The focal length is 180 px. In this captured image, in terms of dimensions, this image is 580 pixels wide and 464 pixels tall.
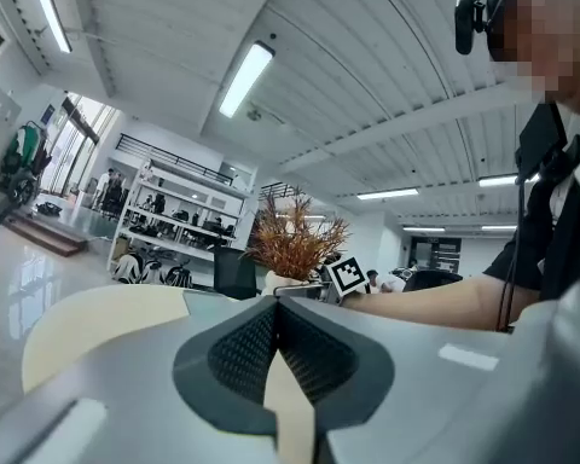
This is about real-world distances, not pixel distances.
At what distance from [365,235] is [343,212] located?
93.5cm

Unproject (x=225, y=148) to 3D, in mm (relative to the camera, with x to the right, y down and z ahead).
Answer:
(-1312, -1697, 3305)

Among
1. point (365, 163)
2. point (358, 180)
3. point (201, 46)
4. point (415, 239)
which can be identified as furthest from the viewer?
point (415, 239)

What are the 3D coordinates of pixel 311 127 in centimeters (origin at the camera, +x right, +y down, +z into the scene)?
(33.8, -154.9, 244.0)

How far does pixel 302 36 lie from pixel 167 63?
1782 millimetres

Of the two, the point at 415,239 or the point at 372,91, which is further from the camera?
the point at 415,239

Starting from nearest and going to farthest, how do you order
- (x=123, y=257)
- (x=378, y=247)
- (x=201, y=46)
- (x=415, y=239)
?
(x=201, y=46), (x=123, y=257), (x=378, y=247), (x=415, y=239)

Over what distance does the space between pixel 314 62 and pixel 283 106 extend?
853 millimetres

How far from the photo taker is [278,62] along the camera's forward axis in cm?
140.2

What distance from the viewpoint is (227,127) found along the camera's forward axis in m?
2.841

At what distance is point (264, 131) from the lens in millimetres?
2775

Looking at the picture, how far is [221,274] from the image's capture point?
142.2 cm

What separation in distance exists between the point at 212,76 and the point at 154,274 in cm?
278.2

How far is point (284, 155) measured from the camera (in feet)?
11.435

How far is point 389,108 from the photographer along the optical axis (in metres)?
1.698

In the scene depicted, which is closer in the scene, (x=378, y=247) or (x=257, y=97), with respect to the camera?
(x=257, y=97)

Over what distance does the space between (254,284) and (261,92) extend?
2.298 metres

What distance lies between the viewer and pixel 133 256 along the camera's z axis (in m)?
2.009

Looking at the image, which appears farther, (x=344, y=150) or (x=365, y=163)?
(x=365, y=163)

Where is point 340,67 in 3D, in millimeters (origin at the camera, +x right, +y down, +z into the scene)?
(533, -1594, 1339)

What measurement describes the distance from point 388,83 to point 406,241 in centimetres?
536.2

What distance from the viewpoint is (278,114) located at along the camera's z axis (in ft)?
7.498

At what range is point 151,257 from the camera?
7.382 feet
